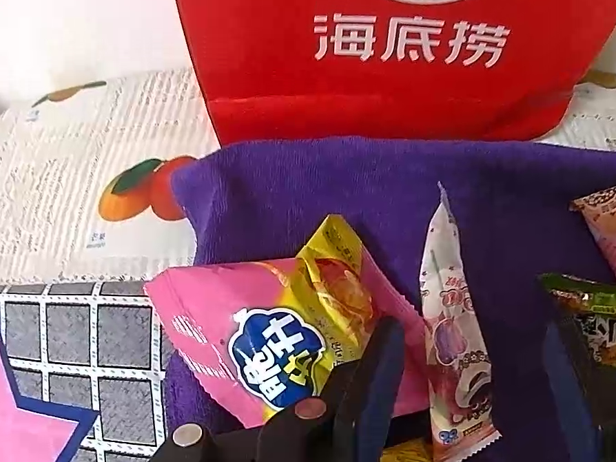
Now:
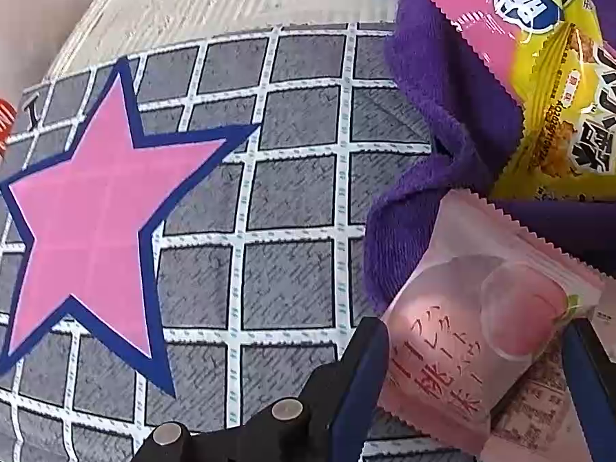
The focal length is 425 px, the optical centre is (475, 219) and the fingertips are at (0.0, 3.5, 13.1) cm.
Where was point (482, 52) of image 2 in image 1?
[237, 416]
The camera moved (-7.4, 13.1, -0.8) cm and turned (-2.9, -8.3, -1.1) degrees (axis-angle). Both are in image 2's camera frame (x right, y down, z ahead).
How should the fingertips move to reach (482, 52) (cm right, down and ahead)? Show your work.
In image 1: (237, 416)
Lens distortion: too large to triangulate
Estimated depth ≈ 15.3 cm
Right of the camera ≈ 0.3 cm
Down from the camera ≈ -6.4 cm
Offset = (right, down, depth) - fingertips = (0.3, -6.4, 15.3) - (0.0, 3.5, 13.1) = (0.3, -9.9, 2.2) cm
Would closing now pinch that exact spot? no
